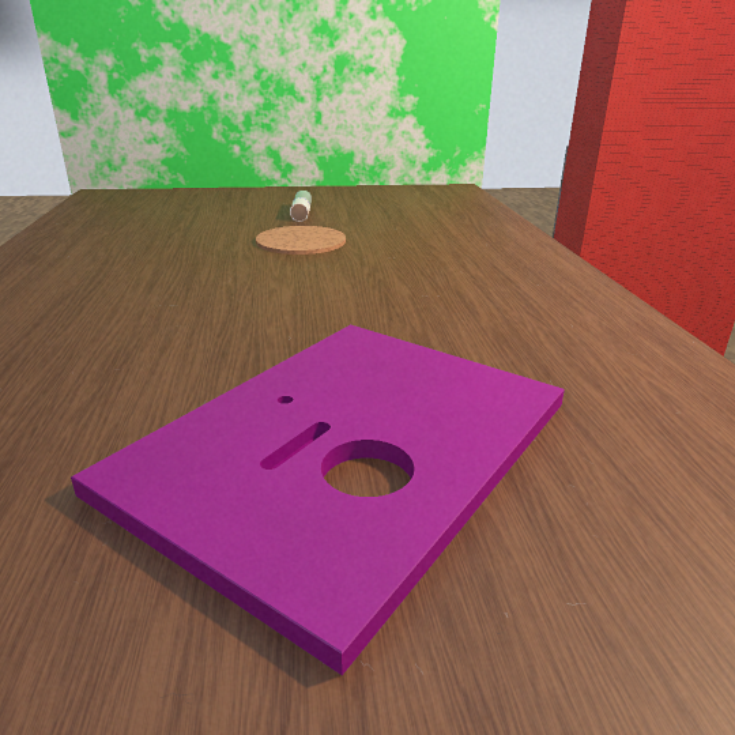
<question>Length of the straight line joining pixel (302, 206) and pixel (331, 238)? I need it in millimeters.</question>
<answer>91</answer>
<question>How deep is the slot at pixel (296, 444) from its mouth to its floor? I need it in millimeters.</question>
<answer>8</answer>
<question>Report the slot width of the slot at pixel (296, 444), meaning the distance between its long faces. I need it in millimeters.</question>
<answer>9</answer>
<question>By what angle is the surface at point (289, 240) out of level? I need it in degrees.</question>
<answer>0</answer>
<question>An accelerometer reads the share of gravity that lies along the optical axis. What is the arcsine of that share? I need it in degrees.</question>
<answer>28</answer>
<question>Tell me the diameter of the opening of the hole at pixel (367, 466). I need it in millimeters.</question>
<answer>42</answer>
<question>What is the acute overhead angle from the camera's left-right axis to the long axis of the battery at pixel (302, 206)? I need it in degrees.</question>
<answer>89</answer>
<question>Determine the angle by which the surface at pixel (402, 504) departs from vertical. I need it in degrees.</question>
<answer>90</answer>
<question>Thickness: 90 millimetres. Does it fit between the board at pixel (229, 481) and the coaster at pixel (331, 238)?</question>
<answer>Yes.</answer>
